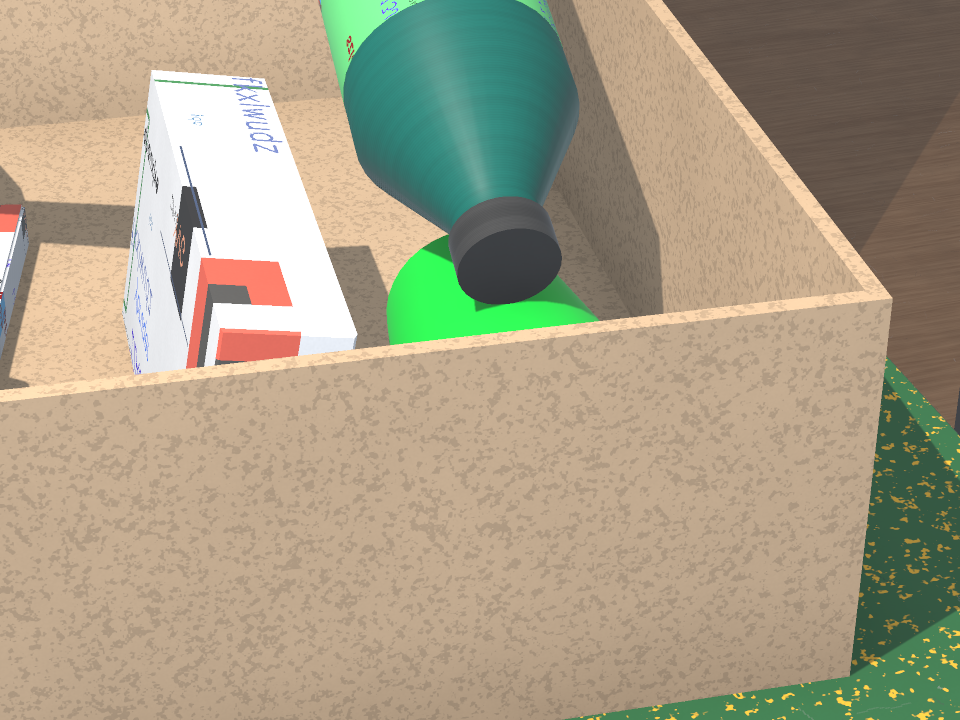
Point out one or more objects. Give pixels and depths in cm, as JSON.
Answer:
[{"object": "bottle", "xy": [462, 125], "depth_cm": 64.6}]

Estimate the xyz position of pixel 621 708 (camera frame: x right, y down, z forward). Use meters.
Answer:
(0.038, 0.094, 0.614)

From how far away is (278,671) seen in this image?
58.1cm

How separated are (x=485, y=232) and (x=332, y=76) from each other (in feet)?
1.06

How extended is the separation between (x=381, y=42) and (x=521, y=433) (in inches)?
6.14

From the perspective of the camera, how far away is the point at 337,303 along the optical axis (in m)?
0.62

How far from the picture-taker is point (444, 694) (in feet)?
1.96

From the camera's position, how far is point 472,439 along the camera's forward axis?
1.830ft

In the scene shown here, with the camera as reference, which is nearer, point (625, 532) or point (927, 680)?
point (625, 532)

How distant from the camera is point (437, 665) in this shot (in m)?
0.59

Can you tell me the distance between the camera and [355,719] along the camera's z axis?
23.43 inches

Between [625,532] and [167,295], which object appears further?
[167,295]

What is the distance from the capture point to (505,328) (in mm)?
634

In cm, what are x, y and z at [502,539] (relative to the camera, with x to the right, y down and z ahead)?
(0.6, 4.5, 57.6)

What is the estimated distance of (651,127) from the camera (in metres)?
0.74

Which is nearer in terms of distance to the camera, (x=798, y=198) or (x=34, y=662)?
(x=34, y=662)

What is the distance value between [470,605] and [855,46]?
2.27m

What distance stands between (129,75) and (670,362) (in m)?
0.42
